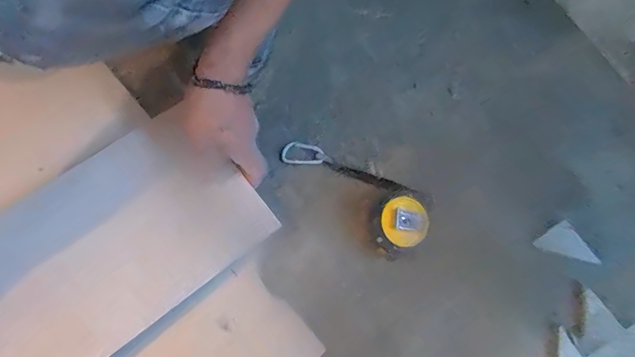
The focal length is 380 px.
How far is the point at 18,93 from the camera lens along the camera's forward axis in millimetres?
488

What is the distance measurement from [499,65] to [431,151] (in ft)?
0.533

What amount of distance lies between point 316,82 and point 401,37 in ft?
0.455

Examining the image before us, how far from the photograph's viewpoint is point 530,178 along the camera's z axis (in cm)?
47.1

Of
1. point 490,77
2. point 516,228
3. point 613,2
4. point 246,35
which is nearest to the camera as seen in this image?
point 246,35

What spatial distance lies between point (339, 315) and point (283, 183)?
0.171 metres

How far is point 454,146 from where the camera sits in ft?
1.588

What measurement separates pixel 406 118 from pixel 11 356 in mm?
531

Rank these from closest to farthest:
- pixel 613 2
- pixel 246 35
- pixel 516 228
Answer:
pixel 246 35 < pixel 516 228 < pixel 613 2

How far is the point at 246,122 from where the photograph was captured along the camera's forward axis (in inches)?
15.83

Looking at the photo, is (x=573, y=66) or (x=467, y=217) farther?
(x=573, y=66)

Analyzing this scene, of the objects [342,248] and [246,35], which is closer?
[246,35]

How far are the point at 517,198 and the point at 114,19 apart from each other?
45.5 cm

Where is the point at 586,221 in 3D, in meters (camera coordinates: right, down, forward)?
(0.324, 0.052, 0.455)

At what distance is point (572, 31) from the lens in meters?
0.537

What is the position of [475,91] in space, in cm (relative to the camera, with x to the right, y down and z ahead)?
(21.1, -11.6, 50.5)

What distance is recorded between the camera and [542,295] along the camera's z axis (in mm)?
429

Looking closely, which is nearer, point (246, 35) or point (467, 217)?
point (246, 35)

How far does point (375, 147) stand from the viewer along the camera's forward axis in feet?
1.601

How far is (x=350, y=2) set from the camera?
0.546 metres

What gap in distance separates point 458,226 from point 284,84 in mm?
289

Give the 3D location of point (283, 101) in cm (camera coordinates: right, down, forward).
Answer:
(-4.6, -10.4, 51.0)

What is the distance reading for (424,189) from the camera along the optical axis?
1.520 ft
